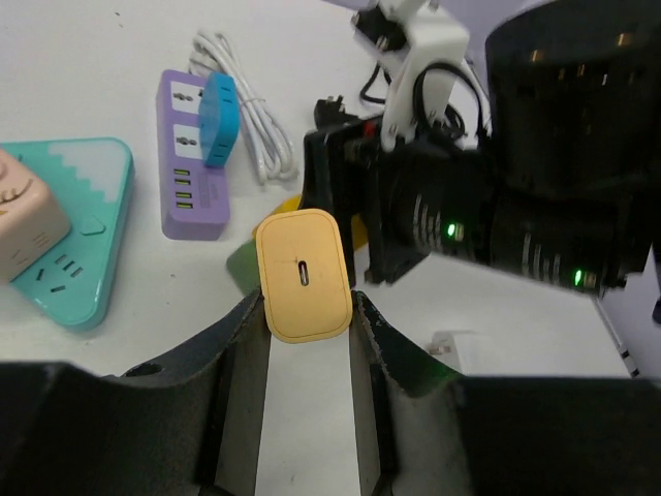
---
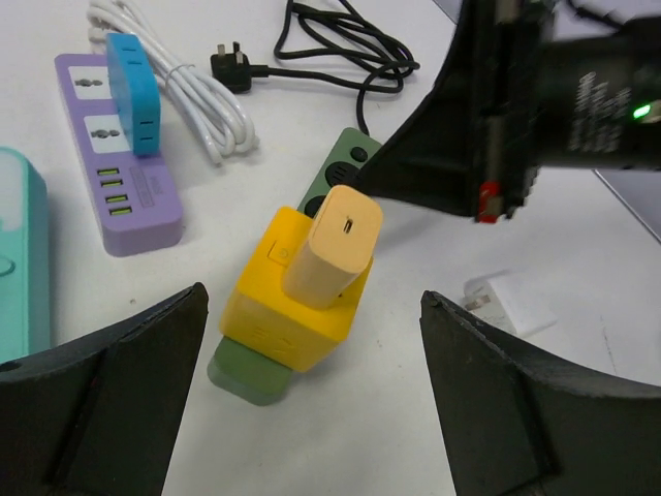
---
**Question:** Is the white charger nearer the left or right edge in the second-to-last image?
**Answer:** left

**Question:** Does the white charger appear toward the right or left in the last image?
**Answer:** right

